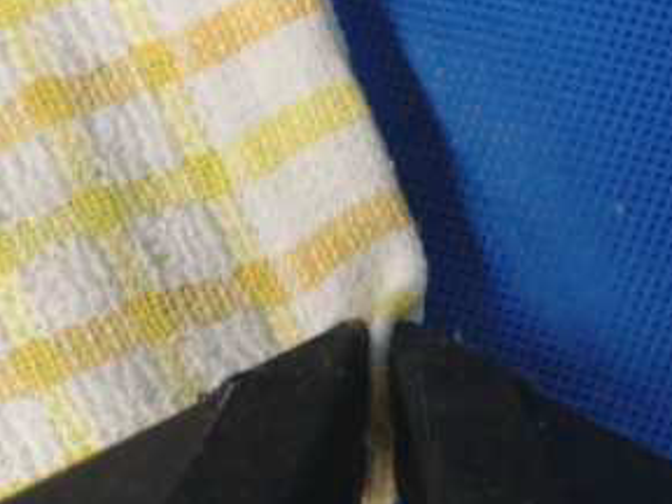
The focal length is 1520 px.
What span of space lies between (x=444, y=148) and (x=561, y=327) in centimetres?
2.6

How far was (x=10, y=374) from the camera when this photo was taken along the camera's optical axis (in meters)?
0.185

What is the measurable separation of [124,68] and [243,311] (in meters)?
0.034

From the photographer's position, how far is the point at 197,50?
190 mm

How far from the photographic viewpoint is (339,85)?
185mm

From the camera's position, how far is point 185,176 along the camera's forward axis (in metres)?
0.188

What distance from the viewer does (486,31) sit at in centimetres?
18.5

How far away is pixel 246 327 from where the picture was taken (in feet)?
0.606

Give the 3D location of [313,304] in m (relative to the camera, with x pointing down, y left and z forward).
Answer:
(0.006, 0.003, 0.182)

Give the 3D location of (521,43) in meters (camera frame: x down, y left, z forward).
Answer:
(-0.025, -0.022, 0.184)

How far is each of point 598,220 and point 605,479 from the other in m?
0.082

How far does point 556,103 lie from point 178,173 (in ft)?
0.154

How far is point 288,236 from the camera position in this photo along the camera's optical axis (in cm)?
18.4

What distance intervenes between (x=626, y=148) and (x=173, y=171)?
0.181 ft

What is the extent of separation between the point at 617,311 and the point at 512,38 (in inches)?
1.40

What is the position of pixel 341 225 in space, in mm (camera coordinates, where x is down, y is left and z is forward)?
(-3, -1, 182)

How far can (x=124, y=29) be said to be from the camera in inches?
7.55

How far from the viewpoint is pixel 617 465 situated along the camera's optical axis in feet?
0.343
